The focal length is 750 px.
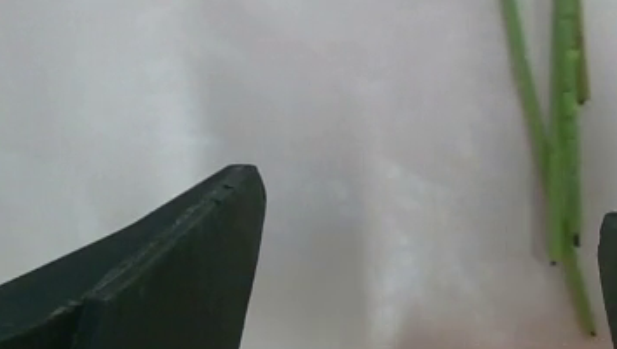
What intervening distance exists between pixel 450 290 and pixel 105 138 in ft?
0.405

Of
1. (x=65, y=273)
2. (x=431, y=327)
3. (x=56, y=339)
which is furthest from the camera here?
(x=431, y=327)

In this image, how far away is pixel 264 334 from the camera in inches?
9.91

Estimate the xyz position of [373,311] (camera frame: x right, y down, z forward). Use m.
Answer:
(0.023, 0.045, 0.253)

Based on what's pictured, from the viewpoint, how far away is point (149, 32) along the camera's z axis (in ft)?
0.840

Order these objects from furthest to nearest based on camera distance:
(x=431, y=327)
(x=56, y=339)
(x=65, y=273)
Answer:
(x=431, y=327)
(x=65, y=273)
(x=56, y=339)

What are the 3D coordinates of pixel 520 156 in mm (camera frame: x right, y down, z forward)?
(75, -6, 257)

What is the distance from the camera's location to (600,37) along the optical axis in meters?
0.261

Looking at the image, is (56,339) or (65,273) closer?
(56,339)

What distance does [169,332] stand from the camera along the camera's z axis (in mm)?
108

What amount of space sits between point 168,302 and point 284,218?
0.147m

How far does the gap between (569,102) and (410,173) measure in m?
0.063

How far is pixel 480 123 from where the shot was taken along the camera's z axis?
258mm

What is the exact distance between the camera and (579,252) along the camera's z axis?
25.6 cm

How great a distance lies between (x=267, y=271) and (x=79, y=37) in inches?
3.83

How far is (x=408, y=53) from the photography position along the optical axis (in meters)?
0.258

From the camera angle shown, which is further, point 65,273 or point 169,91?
point 169,91

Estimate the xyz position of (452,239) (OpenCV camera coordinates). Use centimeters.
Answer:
(5.0, 2.2, 25.5)

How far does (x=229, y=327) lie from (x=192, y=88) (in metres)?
0.133

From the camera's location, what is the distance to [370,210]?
0.255m

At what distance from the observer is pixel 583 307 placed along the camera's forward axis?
0.255 meters

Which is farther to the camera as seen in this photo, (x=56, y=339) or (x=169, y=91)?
(x=169, y=91)

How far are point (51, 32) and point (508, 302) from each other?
176 mm
